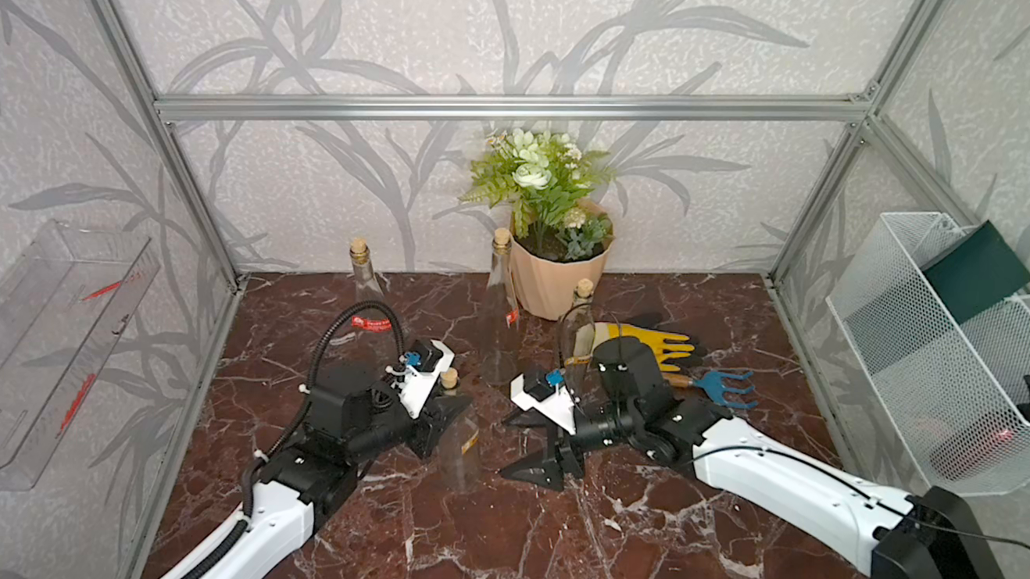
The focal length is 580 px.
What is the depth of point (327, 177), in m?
1.091
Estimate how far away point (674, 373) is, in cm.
106.1
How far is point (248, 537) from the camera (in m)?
0.509
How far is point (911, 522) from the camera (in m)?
0.462
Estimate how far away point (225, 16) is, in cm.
87.0
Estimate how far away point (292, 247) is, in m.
1.216
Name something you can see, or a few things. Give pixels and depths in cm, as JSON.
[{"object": "pink flower pot", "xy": [545, 287], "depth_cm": 105.7}, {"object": "green artificial plant", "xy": [548, 182], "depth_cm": 96.3}, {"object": "tall slim glass bottle", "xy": [499, 320], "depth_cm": 95.0}, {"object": "dark green card", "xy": [979, 270], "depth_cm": 74.5}]
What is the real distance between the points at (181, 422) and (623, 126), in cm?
96.9
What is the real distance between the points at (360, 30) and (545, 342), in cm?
62.2
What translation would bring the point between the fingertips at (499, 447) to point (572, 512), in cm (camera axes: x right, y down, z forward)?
12.0, 13.6, 15.6
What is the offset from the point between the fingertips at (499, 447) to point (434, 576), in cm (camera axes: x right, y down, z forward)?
-9.3, 21.0, 9.5
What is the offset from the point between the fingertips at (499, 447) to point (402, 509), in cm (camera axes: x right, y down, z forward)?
-14.8, 13.2, 15.6
